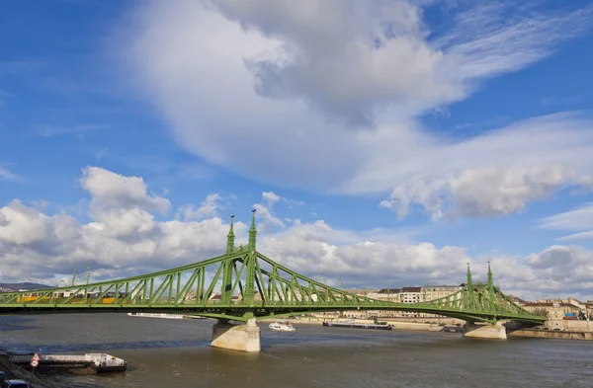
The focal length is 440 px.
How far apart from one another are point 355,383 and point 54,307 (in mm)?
40571

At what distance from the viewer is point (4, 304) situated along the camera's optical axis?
55.0 meters

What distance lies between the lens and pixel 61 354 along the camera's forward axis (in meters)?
54.7

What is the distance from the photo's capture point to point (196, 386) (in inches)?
1689

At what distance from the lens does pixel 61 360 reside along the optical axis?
1884 inches

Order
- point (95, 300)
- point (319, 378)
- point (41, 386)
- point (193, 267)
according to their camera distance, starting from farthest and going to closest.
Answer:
point (193, 267) > point (95, 300) > point (319, 378) > point (41, 386)

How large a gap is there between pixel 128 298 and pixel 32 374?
2701cm

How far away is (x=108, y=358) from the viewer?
1975 inches

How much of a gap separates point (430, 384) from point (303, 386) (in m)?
15.0

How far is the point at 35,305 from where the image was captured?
5659cm

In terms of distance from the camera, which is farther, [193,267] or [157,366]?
[193,267]

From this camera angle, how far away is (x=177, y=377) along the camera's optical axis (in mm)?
46750

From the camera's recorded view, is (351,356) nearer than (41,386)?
No

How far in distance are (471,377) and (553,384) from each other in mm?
8994

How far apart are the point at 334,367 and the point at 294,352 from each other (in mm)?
15924

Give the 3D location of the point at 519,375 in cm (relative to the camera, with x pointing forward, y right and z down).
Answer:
(5706, 2916, 2379)

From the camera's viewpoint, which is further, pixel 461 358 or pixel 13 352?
pixel 461 358

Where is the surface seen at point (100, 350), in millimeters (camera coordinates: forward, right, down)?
(65125, -29295, 23465)

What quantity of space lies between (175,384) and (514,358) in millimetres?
59865

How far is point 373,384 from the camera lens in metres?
47.9

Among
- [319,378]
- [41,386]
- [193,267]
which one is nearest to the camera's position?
[41,386]

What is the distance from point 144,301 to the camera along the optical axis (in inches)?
2734

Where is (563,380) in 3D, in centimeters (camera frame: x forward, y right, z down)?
(5366, 3289, 2298)
